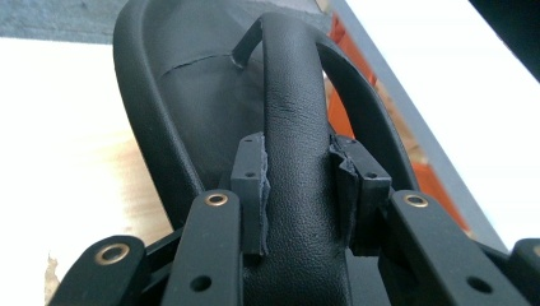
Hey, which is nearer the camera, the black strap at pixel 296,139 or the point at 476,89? the black strap at pixel 296,139
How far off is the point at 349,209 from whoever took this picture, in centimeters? 8.1 centimeters
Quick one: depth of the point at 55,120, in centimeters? 23.5 centimeters
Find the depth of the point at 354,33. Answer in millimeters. 182 millimeters
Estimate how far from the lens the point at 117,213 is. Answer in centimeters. 22.2 centimeters
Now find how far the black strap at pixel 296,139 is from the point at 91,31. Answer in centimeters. 119.6 centimeters
